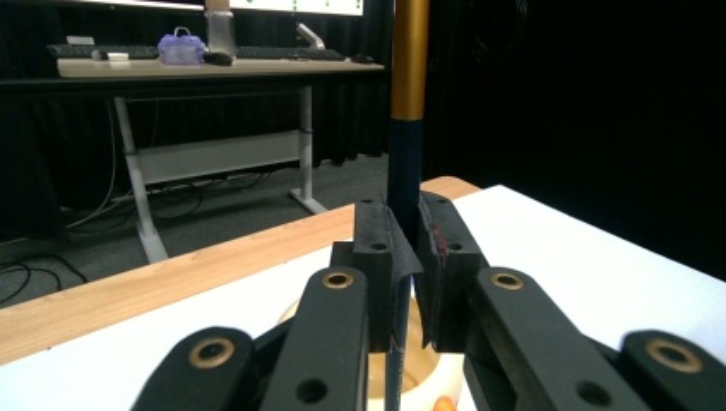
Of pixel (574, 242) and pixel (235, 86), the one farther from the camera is pixel (235, 86).
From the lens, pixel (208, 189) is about 199.6 cm away.
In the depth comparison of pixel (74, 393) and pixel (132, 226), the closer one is pixel (74, 393).
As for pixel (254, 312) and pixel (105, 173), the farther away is pixel (105, 173).
